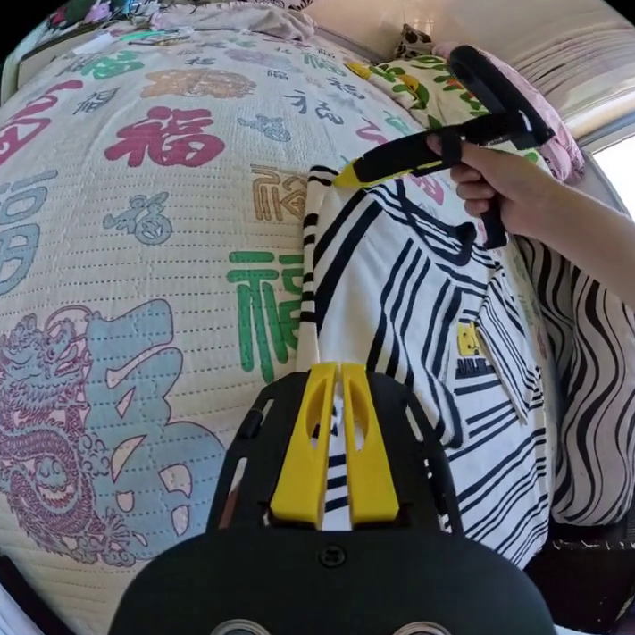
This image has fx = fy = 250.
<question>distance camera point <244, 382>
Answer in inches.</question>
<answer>Roughly 6.2 in.</answer>
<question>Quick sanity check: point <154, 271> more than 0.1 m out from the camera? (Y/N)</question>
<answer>Y.</answer>
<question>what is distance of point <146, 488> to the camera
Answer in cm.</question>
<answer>Roughly 10.3 cm from the viewpoint.</answer>
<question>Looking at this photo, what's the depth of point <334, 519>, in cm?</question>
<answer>Its depth is about 14.5 cm.</answer>
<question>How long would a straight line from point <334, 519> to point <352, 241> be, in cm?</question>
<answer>It comes to 23.3 cm.</answer>
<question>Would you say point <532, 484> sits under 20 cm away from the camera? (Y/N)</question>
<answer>N.</answer>
